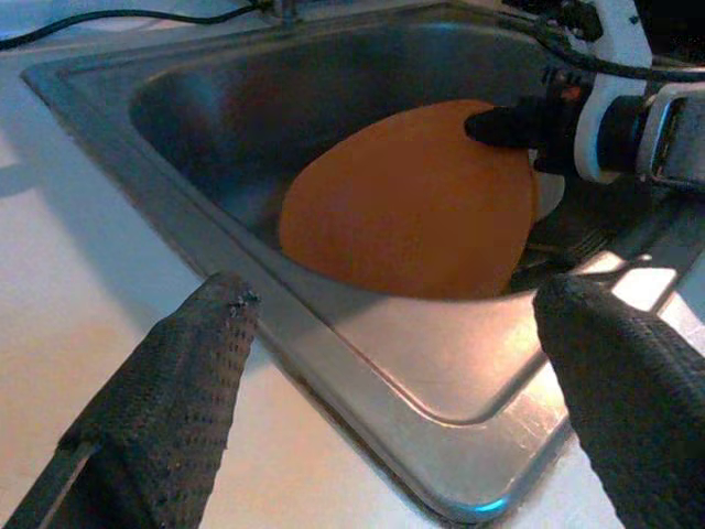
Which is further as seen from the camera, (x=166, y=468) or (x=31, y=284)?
(x=31, y=284)

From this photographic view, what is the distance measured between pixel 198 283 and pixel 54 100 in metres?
0.21

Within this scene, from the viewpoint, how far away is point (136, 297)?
0.616 ft

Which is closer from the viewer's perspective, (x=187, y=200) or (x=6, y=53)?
(x=187, y=200)

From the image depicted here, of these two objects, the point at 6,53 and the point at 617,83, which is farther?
the point at 6,53

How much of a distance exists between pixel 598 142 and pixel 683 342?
22.0cm

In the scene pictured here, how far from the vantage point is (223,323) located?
8.1 centimetres

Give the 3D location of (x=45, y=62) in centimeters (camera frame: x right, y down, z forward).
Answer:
(-24.2, -16.5, 34.4)

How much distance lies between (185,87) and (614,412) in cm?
39.5

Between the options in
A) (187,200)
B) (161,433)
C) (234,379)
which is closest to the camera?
(161,433)

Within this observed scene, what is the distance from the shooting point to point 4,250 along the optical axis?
20.2 cm

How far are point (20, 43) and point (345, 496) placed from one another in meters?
0.44

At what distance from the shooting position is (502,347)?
6.85 inches

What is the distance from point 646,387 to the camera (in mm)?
67

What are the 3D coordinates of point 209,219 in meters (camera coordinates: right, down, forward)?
(-0.074, -0.027, 0.225)

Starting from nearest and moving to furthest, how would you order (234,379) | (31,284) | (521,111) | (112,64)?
(234,379) → (31,284) → (521,111) → (112,64)

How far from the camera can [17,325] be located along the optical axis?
6.79 inches

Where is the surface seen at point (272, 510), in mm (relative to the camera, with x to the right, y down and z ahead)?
(-24, 68, 128)

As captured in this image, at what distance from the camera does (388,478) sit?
0.445 feet

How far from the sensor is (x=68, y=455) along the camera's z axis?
0.183ft

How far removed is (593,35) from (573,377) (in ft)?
0.81

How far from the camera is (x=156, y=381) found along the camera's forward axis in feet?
0.21

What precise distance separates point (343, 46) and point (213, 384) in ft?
1.57
